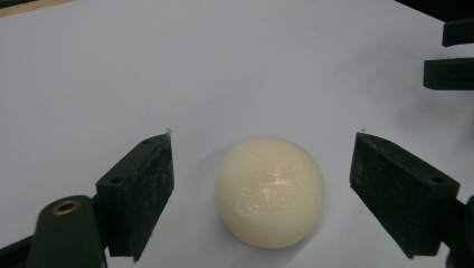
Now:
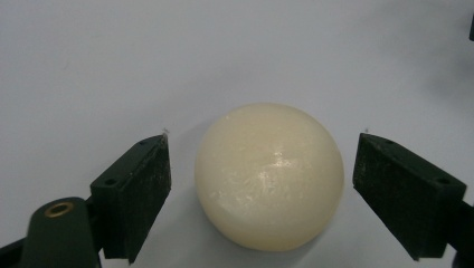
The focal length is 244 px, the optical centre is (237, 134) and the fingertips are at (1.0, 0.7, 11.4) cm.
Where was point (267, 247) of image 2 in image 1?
[269, 243]
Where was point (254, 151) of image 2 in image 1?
[259, 173]
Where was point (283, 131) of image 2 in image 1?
[280, 158]
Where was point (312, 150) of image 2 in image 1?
[302, 172]
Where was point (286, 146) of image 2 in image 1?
[283, 169]
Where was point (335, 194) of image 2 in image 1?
[319, 205]
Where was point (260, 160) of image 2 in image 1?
[264, 179]
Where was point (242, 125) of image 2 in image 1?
[250, 154]
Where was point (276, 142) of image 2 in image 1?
[276, 166]
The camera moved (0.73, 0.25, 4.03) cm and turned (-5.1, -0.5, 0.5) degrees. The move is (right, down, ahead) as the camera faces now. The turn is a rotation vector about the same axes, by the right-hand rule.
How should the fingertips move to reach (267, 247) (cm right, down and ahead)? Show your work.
In image 1: (269, 243)
Lens distortion: small
Without the rotation = (269, 243) rotated by (5.1, 0.5, -0.5) degrees = (271, 218)
Disparity in y = 218 − 247 = -29 px
Pixels from centre = 218 − 134 = 84 px
Depth = (focal length × move down − pixels from centre × move ahead) / disparity = (244 × 0.25 − 84 × 4.03) / (-29) = (61 − 338.52) / (-29) = -277.52 / (-29) = 9.6 cm
Right of the camera = (x − centre x) × depth / focal length = (267 − 237) × 9.6 / 244 = 1.2 cm
Down from the camera = (y − centre y) × depth / focal length = (247 − 134) × 9.6 / 244 = 4.4 cm
Offset = (right, down, depth) − fingertips = (1.2, 4.4, 9.6) − (1.0, 0.7, 11.4) = (0.2, 3.7, -1.8) cm
If I closed now, would that point be between the fingertips? no
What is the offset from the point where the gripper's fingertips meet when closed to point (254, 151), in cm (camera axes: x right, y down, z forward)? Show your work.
In image 1: (259, 173)
Lens distortion: small
Without the rotation = (259, 173) rotated by (5.1, 0.5, -0.5) degrees = (261, 151)
Disparity in x = 261 − 254 = 7 px, too small to triangulate
Estimated depth ≈ 10.2 cm
Right of the camera = (x − centre x) × depth / focal length = (254 − 237) × 10.2 / 244 = 0.7 cm
Down from the camera = (y − centre y) × depth / focal length = (151 − 134) × 10.2 / 244 = 0.7 cm
Offset = (right, down, depth) − fingertips = (0.7, 0.7, 10.2) − (1.0, 0.7, 11.4) = (-0.3, 0.0, -1.2) cm
If I closed now, would that point be between the fingertips? yes
